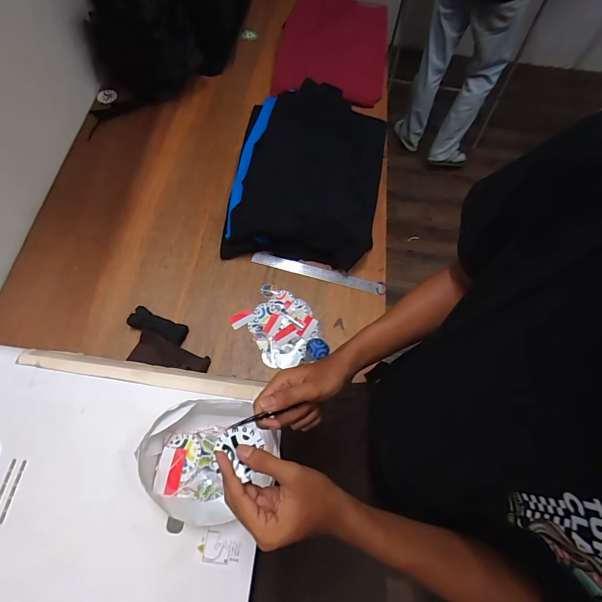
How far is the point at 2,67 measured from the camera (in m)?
0.751

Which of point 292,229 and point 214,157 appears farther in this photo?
point 214,157

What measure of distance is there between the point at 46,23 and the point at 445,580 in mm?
1302

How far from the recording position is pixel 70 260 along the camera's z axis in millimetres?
814

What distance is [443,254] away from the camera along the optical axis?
6.148ft

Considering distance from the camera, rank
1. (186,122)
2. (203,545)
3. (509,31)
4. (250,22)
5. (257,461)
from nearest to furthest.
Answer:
(257,461) < (203,545) < (186,122) < (250,22) < (509,31)

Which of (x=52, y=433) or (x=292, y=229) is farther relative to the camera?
(x=292, y=229)

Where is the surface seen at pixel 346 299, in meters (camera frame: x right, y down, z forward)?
(0.111, -0.004, 0.833)

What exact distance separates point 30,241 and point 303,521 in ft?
2.756

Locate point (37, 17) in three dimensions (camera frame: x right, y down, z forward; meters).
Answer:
(-0.616, -0.664, 0.801)

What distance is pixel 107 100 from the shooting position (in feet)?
3.348

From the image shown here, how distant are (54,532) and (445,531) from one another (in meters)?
0.523

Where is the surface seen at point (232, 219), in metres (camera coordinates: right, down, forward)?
(-0.168, -0.199, 0.834)

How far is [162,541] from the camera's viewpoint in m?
0.489

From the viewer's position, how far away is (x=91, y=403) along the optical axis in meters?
0.550

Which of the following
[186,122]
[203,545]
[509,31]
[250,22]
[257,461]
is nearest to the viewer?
[257,461]

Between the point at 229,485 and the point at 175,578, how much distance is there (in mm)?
262

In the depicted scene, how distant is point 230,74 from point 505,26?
53.71 inches

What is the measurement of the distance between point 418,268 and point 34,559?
5.758 feet

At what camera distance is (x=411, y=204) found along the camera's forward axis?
76.47 inches

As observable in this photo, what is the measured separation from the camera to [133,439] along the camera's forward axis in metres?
0.536

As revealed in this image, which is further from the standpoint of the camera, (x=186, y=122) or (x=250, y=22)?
(x=250, y=22)

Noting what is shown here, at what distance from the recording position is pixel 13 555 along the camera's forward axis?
1.541ft
